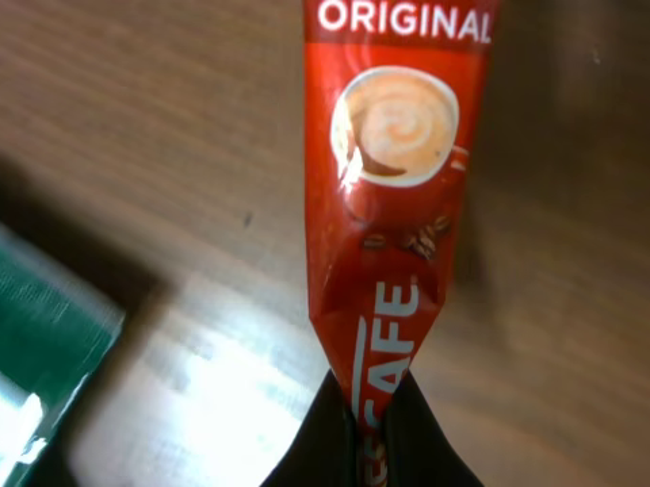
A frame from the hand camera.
To get my fingers lined up with the package at (26,326), which way and how far do I move sideways, in cm? A rough figure will do. Spell it out.

left: eleven centimetres

Ignoring left-right and up-down, how far ahead of the fingers along the gripper's pointing direction is the package at (26,326), in cm? A rough figure will do. Spell it out.

five centimetres

What is the Euclidean distance from the gripper fingertips to the red packet at (396,53), in cm? A rough figure will do. Spell it out.

seven centimetres

